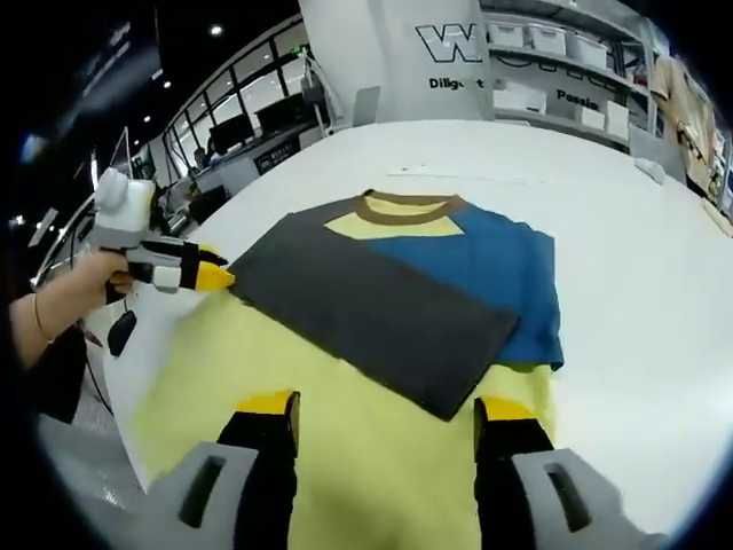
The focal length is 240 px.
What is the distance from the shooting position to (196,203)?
6.247ft

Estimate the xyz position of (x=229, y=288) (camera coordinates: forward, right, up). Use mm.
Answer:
(242, -174, -1)

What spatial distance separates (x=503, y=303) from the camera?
0.530ft

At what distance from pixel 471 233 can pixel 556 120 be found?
1.92 meters

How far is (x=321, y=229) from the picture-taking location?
0.934ft

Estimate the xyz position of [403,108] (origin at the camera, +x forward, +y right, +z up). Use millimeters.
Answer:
(1968, 244, 1823)

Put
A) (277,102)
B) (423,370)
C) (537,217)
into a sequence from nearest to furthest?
(423,370), (537,217), (277,102)

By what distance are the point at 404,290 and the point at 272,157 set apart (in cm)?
219.4

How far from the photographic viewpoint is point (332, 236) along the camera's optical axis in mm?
268

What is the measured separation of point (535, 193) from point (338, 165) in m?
0.40

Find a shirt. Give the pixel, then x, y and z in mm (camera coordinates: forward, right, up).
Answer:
(263, 378), at (161, -89, -70)

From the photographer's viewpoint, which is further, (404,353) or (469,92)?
(469,92)

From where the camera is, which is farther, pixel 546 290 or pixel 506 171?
pixel 506 171

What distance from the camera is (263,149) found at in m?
1.69

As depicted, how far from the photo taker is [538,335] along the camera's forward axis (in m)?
0.14

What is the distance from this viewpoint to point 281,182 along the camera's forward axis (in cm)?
49.9

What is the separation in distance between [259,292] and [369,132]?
0.76 m

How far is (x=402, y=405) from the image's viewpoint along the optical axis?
0.13 metres
